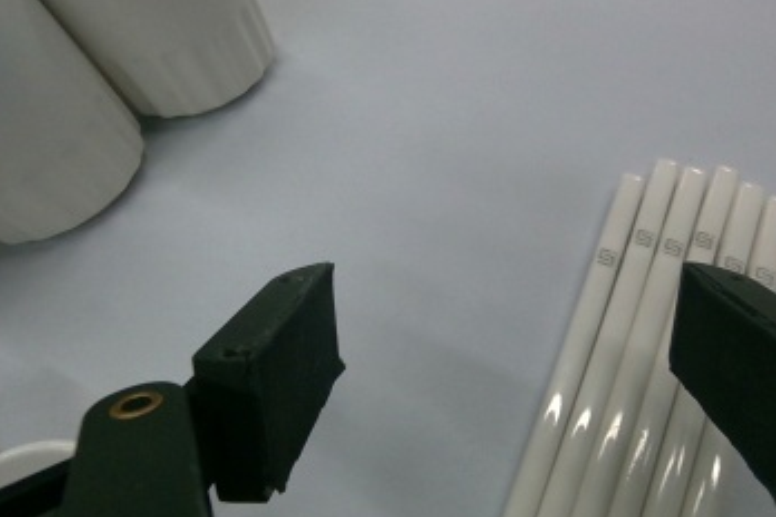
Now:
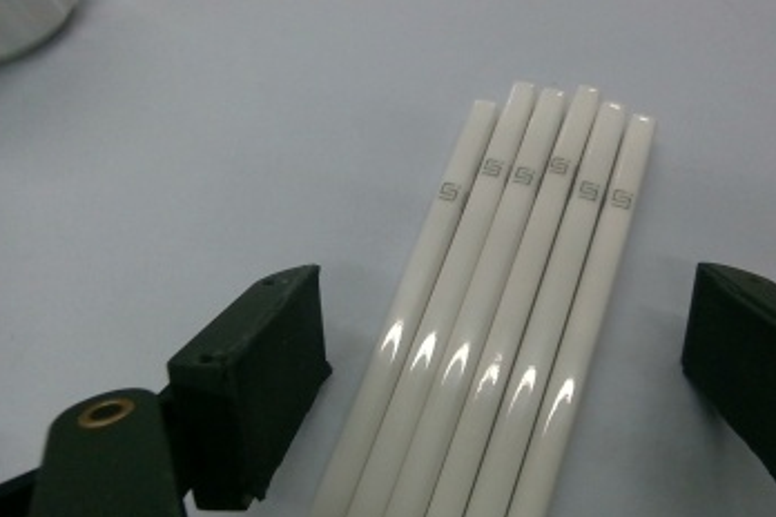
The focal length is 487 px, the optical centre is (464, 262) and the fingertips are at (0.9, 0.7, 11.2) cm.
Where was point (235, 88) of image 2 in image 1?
[405, 146]
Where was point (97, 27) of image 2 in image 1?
[285, 84]
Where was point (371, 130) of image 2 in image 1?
[528, 193]
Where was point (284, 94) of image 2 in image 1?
[449, 155]
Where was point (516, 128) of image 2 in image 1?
[661, 201]
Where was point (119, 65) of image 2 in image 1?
[304, 119]
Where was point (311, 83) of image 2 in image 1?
[472, 146]
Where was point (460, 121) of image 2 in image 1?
[609, 192]
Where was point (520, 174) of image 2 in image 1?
[669, 246]
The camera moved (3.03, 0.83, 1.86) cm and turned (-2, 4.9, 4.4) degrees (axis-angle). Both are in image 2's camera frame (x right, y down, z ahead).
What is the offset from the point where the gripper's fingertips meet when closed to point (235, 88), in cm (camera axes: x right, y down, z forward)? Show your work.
Match in image 1: (405, 146)
Lens distortion: small
Without the rotation = (405, 146) rotated by (2, -4.9, -4.4) degrees = (352, 133)
Disparity in x = 352 - 235 = 117 px
Pixels from centre = 352 - 464 = -112 px
Depth = (focal length * move right - pixels from centre * move ahead) / disparity = (487 * 3.03 - (-112) * 1.86) / 117 = (1475.61 - (-208.32)) / 117 = 1683.93 / 117 = 14.4 cm
Right of the camera = (x - centre x) * depth / focal length = (235 - 464) * 14.4 / 487 = -6.8 cm
Down from the camera = (y - centre y) * depth / focal length = (88 - 262) * 14.4 / 487 = -5.1 cm
From the fingertips = (right, down, depth) - fingertips = (-6.8, -5.1, 14.4) - (0.9, 0.7, 11.2) = (-7.7, -5.8, 3.2) cm
Between the fingers? no
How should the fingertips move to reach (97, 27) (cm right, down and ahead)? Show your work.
Match in image 1: (285, 84)
Lens distortion: small
Without the rotation = (285, 84) rotated by (2, -4.9, -4.4) degrees = (219, 74)
Disparity in x = 219 - 97 = 122 px
Pixels from centre = 219 - 464 = -245 px
Depth = (focal length * move right - pixels from centre * move ahead) / disparity = (487 * 3.03 - (-245) * 1.86) / 122 = (1475.61 - (-455.7)) / 122 = 1931.31 / 122 = 15.8 cm
Right of the camera ≈ -12.1 cm
Down from the camera ≈ -7.8 cm
From the fingertips = (right, down, depth) - fingertips = (-12.1, -7.8, 15.8) - (0.9, 0.7, 11.2) = (-13.0, -8.5, 4.6) cm
Between the fingers? no
